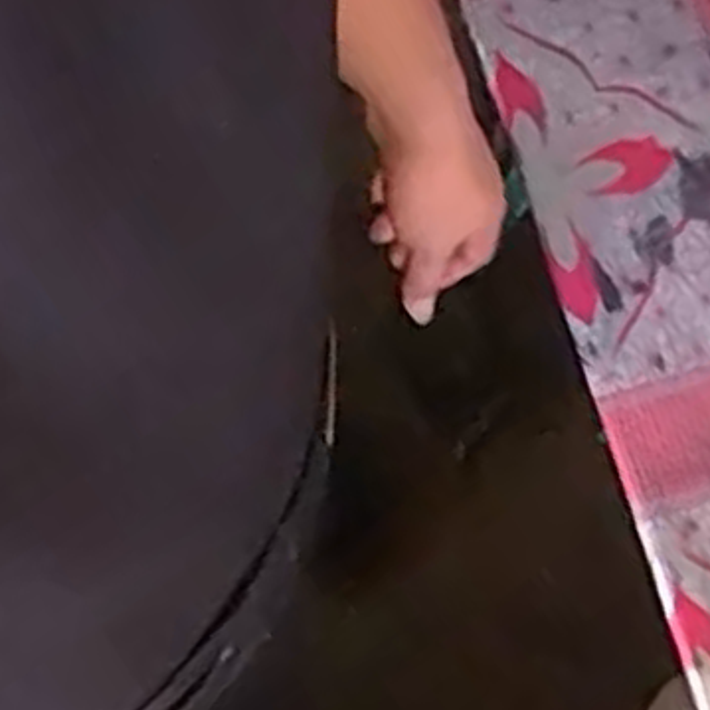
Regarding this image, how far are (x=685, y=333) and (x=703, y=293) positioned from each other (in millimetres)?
28

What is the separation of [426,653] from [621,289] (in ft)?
2.765

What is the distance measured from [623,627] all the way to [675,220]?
788mm

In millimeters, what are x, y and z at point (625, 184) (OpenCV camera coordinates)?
(168, -104, 796)

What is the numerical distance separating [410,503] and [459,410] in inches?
5.14

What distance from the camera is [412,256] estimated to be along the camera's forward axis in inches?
29.15

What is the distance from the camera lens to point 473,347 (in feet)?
5.164

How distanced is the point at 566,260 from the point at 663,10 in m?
0.174

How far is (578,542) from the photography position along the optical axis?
1501 mm

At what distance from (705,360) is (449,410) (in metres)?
0.815

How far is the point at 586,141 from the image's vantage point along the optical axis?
802 mm

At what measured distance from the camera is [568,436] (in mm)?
1522

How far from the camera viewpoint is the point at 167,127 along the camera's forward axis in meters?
0.309

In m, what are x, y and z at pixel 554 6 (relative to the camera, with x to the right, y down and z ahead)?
(0.126, -0.219, 0.819)

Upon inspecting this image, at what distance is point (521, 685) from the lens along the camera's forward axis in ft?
4.850

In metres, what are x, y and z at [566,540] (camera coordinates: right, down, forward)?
(0.252, 0.222, 1.507)

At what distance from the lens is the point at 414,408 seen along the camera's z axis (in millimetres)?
1591

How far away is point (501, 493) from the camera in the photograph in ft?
5.062
